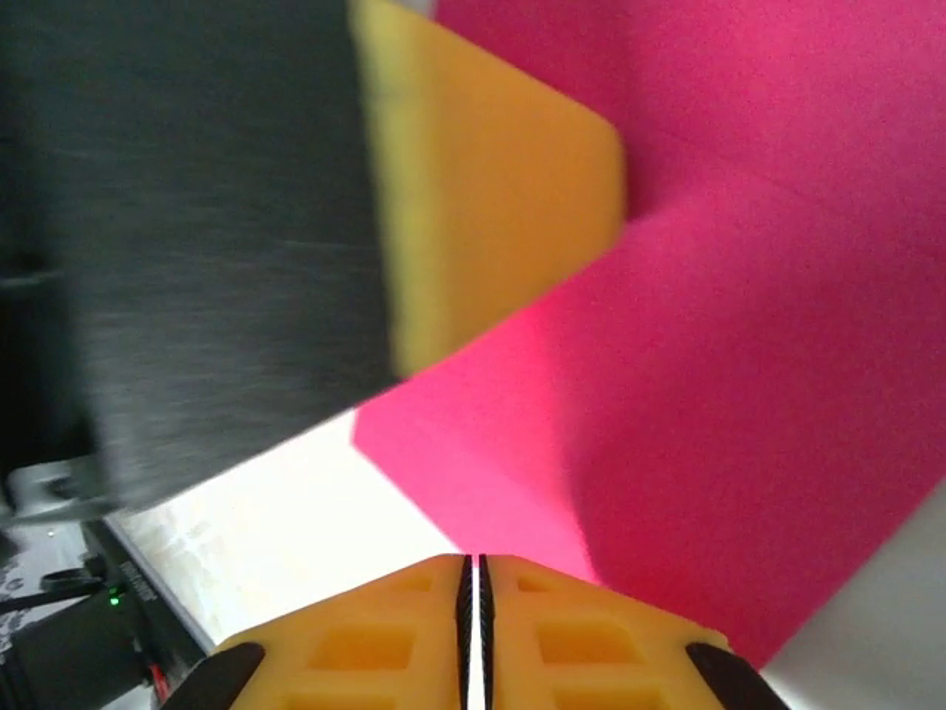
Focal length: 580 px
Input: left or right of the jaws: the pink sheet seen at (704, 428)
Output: right
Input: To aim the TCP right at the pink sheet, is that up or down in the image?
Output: up
